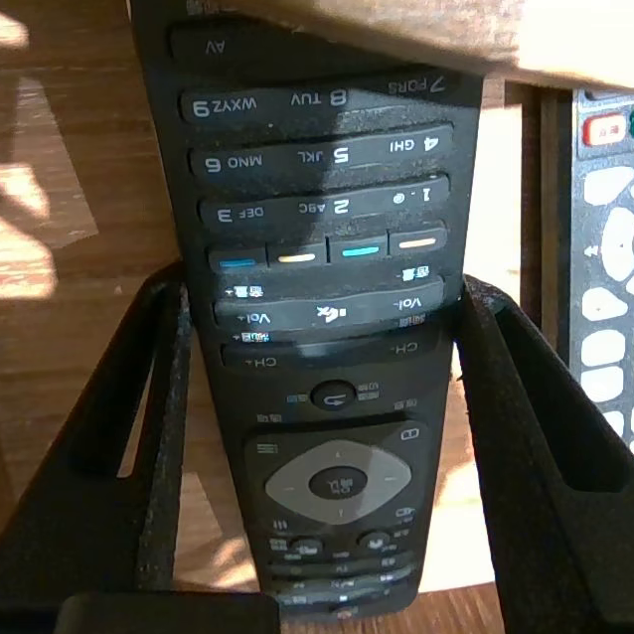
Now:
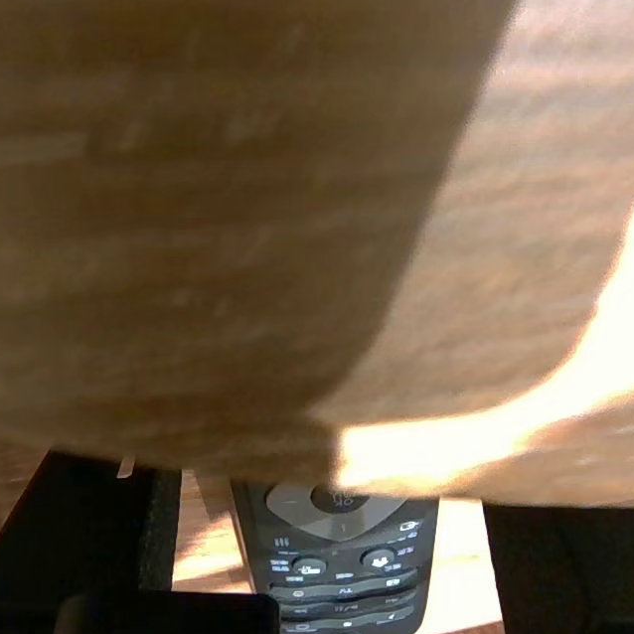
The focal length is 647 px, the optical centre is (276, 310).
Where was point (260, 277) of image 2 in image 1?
out of view
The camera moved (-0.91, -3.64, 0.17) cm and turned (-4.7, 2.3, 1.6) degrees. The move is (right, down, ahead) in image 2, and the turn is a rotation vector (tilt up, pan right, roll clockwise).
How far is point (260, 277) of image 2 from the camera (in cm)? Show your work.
Same point in image 1: out of view, so can't triangulate
Estimated depth ≈ 5.4 cm
